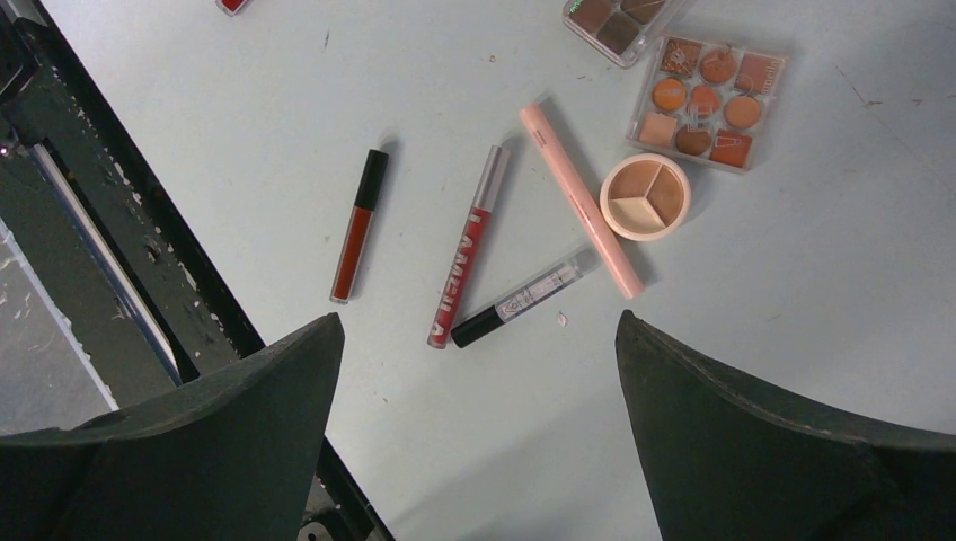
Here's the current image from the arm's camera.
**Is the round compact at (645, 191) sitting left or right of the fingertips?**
Right.

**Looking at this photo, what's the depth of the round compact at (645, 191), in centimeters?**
27.6 cm.

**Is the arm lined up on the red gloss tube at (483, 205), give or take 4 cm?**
No.

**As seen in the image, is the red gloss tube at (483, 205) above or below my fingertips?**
Above.

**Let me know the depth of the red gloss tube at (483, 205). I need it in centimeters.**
29.9 cm.

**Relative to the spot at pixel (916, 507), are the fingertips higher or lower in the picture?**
Higher.

